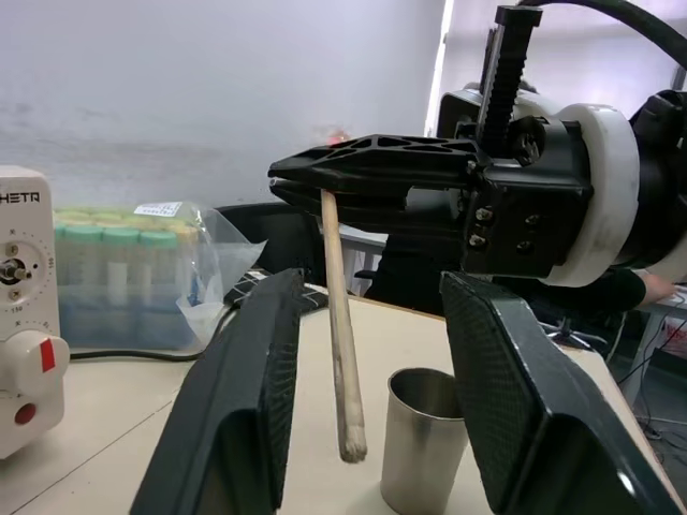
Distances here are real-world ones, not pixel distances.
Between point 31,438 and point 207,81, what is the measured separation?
30.13 inches

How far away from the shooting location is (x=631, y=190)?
125 mm

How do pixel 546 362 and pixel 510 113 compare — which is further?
pixel 510 113

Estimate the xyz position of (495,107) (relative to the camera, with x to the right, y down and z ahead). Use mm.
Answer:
(57, -57, 155)

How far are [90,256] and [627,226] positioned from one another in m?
0.464

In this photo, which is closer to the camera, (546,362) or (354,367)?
(546,362)

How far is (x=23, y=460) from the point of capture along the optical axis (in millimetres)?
291

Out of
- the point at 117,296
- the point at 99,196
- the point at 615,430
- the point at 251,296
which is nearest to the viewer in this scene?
the point at 615,430

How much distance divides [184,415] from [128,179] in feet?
2.595

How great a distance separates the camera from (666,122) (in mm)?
135

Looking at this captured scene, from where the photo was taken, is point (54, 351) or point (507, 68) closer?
point (507, 68)

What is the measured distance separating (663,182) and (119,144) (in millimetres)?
776

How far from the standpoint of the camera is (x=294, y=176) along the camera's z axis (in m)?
0.155

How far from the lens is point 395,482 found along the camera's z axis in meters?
0.284

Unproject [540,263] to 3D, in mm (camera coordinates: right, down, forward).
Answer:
(68, 1, 142)

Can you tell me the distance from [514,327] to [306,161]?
105 mm

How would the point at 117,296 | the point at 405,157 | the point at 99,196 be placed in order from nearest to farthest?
the point at 405,157 < the point at 117,296 < the point at 99,196

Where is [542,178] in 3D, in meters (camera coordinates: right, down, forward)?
(0.062, -0.025, 0.128)

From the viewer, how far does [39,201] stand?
25.6 centimetres

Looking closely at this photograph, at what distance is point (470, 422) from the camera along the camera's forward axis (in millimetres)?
83

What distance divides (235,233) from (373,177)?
45.8cm

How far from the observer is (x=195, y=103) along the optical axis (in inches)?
33.30

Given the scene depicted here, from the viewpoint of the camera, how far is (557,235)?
0.444ft
